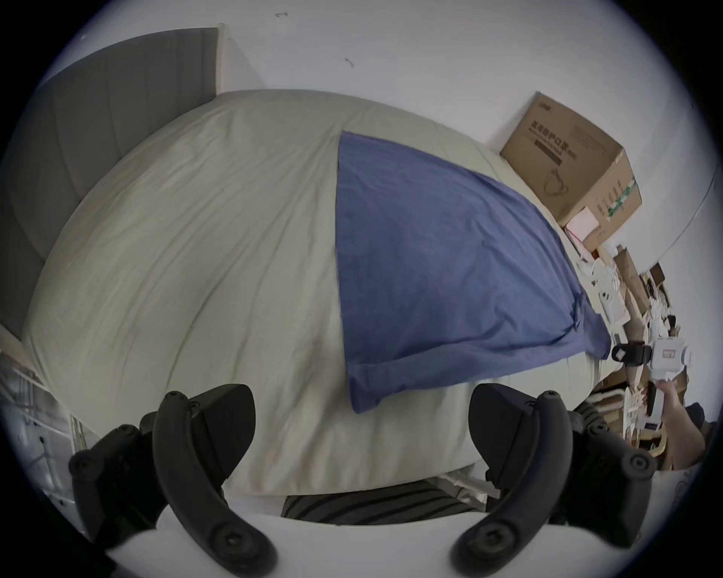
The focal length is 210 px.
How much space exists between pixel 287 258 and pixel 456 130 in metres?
1.173

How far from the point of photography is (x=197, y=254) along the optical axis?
17.7 cm

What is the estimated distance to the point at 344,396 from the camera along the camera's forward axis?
153mm

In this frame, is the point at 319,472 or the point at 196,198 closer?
the point at 319,472

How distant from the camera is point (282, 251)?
20.2cm

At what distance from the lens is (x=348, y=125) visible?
43.1 centimetres

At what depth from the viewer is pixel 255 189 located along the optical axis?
9.39 inches

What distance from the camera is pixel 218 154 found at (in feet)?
0.872

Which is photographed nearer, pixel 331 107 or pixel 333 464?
pixel 333 464

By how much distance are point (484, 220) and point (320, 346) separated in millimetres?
357

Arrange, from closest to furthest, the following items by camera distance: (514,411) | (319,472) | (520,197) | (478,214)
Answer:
1. (514,411)
2. (319,472)
3. (478,214)
4. (520,197)

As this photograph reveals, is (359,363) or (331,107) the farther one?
(331,107)

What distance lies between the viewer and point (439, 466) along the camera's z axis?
0.450 ft

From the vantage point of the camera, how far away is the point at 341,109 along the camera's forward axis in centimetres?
52.1

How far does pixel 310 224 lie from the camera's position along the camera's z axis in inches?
8.98

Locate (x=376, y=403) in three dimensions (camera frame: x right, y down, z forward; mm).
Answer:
(12, 89, 153)

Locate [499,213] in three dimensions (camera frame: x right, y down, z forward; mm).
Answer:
(305, -170, 391)

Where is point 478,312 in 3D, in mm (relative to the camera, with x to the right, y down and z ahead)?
(135, 27, 224)

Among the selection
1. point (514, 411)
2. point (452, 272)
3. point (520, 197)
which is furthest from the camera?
point (520, 197)

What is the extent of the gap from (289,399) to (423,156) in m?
0.513

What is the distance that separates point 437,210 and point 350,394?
0.925ft

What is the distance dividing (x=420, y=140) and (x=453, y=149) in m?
0.147

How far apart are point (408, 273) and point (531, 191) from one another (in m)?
0.990
